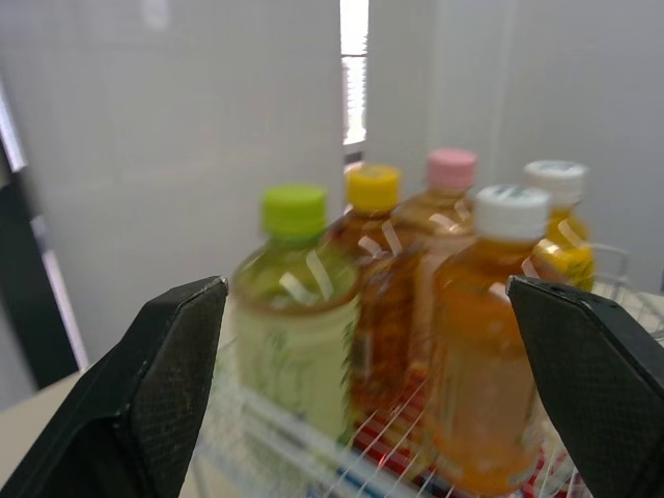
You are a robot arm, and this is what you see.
between pixel (192, 407) and pixel (337, 417) which is further from camera
1: pixel (192, 407)
2: pixel (337, 417)
2

Nearer to camera: pixel (276, 361), or pixel (547, 324)?
1: pixel (547, 324)
2: pixel (276, 361)
1

How far into the scene is pixel (268, 390), counting from the camera?
1: 0.409 metres
2: 0.212 metres
2

Give me the depth of pixel (266, 363).
1: 0.207 metres
2: 0.325 metres
3: 0.510 metres
4: 0.132 metres
1

